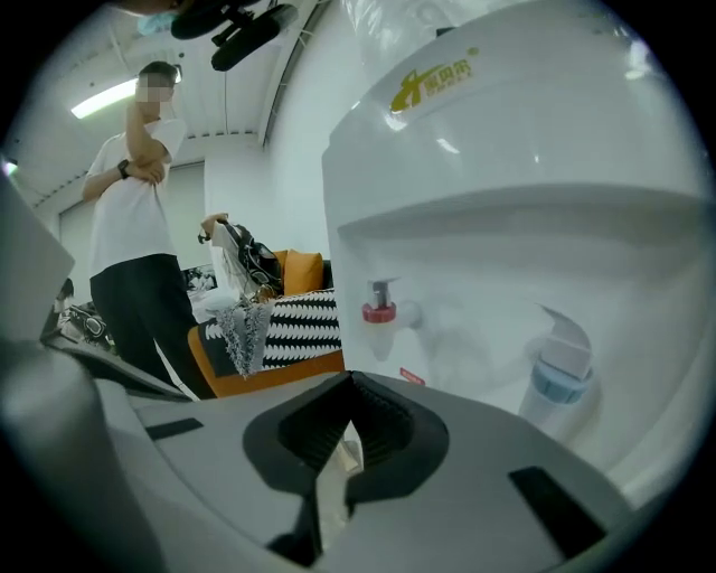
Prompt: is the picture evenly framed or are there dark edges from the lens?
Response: the corners are black and the view is bent, like a fisheye lens.

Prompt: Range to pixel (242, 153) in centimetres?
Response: 200.8 cm from the camera.

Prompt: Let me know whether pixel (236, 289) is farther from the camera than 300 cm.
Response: No

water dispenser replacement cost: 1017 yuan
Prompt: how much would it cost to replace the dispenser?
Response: it would cost 1017 yuan.

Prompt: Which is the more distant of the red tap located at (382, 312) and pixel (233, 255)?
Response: It's pixel (233, 255).

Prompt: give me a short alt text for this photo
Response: a gripper in front of a white water dispenser, with a person in a white t-shirt standing in the background.

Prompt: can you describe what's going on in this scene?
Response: a grey and black gripper is close to a white water dispenser that has two taps. on the left someone in a white t-shirt and dark trousers stands with one arm folded and a hand raised toward their face. behind them there's a couch with a black and white patterned cover and an orange cushion.

